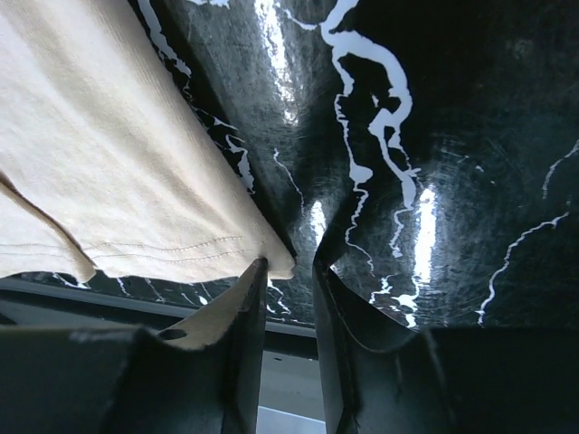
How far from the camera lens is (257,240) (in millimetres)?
139

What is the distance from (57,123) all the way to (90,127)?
0.01 metres

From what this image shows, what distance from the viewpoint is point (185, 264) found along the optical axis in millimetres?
164

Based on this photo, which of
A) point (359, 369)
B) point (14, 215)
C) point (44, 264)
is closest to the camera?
point (359, 369)

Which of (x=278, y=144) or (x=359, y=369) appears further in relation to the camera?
(x=278, y=144)

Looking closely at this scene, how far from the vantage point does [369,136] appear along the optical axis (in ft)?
0.32

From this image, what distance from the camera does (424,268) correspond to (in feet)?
0.43

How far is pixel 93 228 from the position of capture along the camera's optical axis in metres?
0.17

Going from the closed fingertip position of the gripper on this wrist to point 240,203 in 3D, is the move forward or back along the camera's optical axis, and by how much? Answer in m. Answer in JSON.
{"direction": "back", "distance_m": 0.023}

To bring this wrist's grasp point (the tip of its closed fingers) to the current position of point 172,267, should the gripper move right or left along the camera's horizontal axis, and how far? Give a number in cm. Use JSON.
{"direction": "left", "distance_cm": 5.6}

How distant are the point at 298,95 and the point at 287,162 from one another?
0.02m

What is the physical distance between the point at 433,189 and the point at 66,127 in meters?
0.13

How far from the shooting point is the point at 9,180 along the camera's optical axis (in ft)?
0.51

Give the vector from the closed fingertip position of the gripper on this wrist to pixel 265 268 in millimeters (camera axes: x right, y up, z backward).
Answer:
(-9, 1, 11)

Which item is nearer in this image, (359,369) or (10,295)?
(359,369)

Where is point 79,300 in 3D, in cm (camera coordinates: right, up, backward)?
(-16.6, -6.2, -27.3)

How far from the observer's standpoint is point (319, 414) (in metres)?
0.29

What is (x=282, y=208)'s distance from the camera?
5.12 inches

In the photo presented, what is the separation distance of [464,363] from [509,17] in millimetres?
72

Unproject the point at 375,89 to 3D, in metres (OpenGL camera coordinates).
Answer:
(0.021, 0.033, -0.089)

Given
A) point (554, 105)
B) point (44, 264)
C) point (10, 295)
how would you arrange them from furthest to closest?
point (10, 295), point (44, 264), point (554, 105)

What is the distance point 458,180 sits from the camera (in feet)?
0.33

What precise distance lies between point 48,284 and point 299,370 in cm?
19.3

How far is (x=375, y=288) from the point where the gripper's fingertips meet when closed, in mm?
38

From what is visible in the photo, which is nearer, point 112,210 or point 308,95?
point 308,95

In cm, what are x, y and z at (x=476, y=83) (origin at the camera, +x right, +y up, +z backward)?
(4.2, 3.2, -8.1)

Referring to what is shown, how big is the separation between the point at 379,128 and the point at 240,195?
2.10 inches
